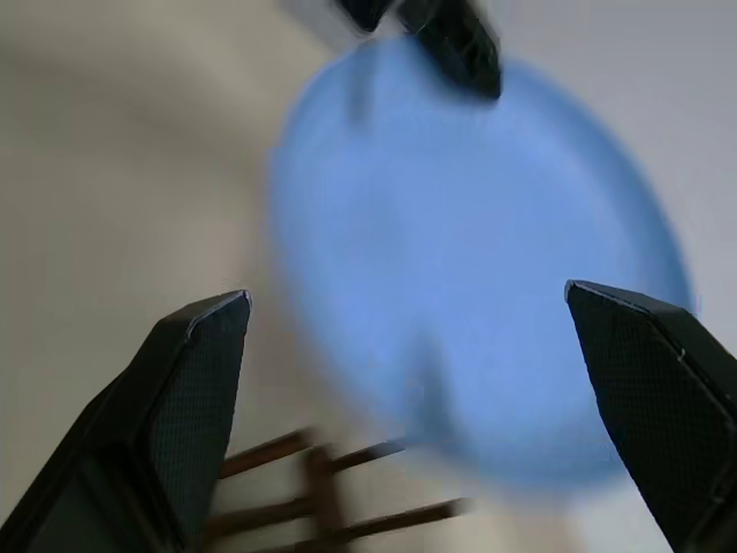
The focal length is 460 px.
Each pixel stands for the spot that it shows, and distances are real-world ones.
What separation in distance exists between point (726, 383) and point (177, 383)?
77 millimetres

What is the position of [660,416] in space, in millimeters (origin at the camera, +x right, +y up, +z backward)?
(47, -22, -71)

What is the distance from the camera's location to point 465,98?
0.720 ft

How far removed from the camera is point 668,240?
8.92 inches

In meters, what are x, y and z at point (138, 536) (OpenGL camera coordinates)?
(-0.031, -0.036, -0.062)

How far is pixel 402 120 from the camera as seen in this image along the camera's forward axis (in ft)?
0.666

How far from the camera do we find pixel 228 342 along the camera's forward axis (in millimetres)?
88

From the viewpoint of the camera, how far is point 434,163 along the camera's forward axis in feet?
0.674

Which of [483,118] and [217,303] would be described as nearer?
[217,303]

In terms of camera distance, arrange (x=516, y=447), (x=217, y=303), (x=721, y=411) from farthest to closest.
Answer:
1. (x=516, y=447)
2. (x=217, y=303)
3. (x=721, y=411)

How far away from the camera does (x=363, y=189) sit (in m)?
0.183

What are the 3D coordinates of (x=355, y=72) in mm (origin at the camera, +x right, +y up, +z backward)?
(-3, 87, -193)

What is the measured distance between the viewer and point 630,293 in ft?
0.283

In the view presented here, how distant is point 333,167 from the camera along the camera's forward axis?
7.04 inches

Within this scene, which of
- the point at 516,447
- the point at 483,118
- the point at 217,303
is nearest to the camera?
the point at 217,303

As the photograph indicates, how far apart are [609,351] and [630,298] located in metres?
0.011

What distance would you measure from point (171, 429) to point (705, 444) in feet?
0.242

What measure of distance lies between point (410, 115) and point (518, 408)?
13.2 cm

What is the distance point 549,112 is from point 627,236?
76 mm

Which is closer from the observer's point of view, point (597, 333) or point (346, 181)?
point (597, 333)

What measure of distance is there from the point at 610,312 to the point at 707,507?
0.034m

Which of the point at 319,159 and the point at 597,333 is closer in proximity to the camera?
the point at 597,333

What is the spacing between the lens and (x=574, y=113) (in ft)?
0.790
